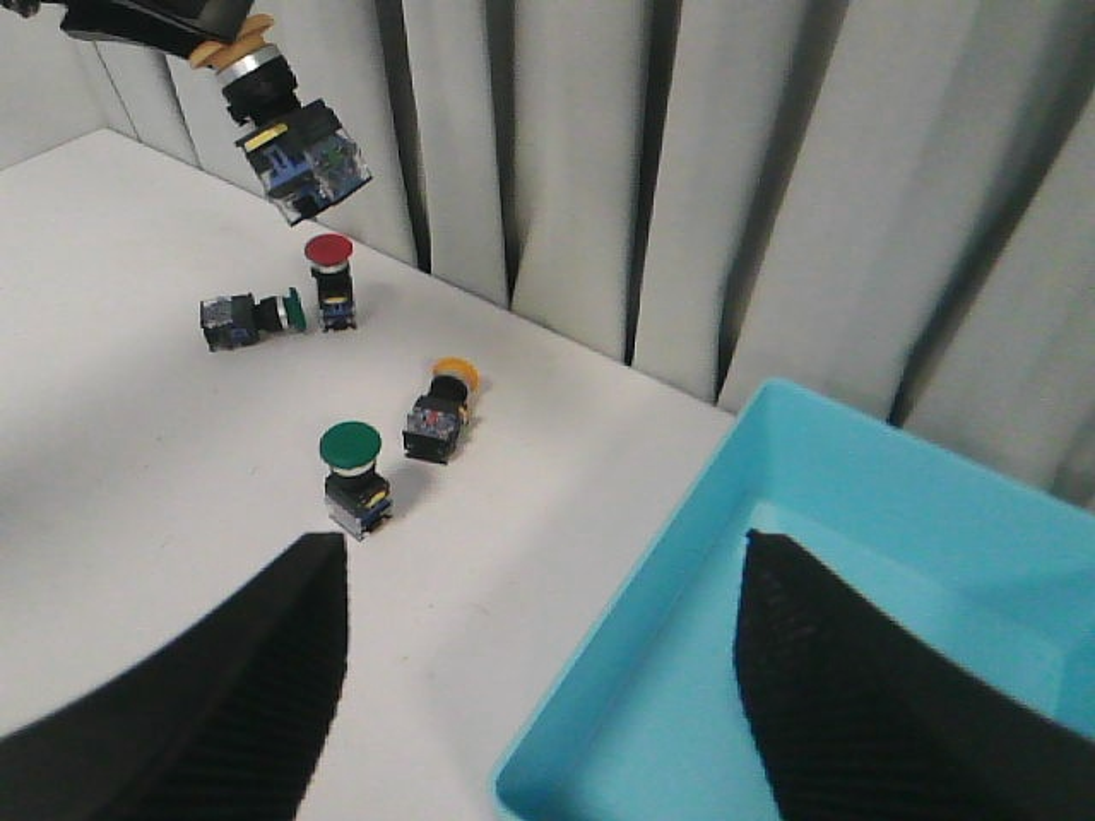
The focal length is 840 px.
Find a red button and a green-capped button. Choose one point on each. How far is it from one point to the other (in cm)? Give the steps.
Red button: at (329, 248), depth ≈ 68.1 cm
Green-capped button: at (351, 443), depth ≈ 53.1 cm
Offset in the image plane ≈ 15.7 cm
Depth offset = 68.1 − 53.1 = 15.0 cm
Distance = √(offset in the image plane² + depth offset²) = √(15.7² + 15.0²) = 21.7 cm
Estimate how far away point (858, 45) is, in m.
0.441
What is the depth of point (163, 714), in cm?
7.0
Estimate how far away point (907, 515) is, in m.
0.545
